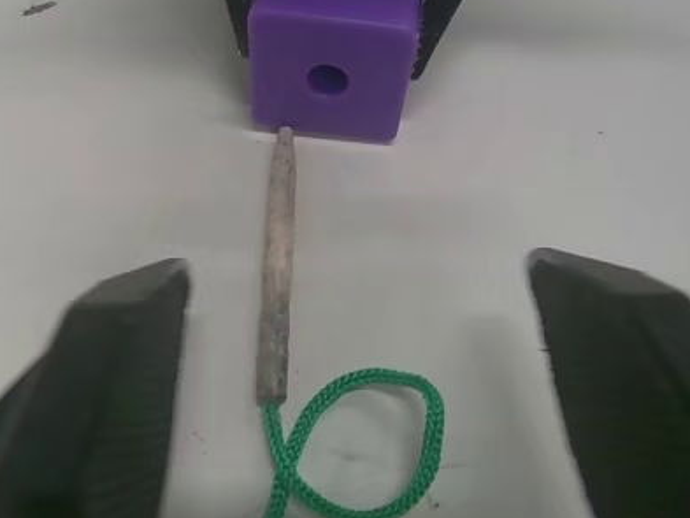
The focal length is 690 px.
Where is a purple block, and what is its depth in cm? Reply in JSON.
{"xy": [336, 9], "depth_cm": 11.5}
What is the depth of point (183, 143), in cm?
13.4
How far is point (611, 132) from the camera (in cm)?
13.8
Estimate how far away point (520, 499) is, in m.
0.101
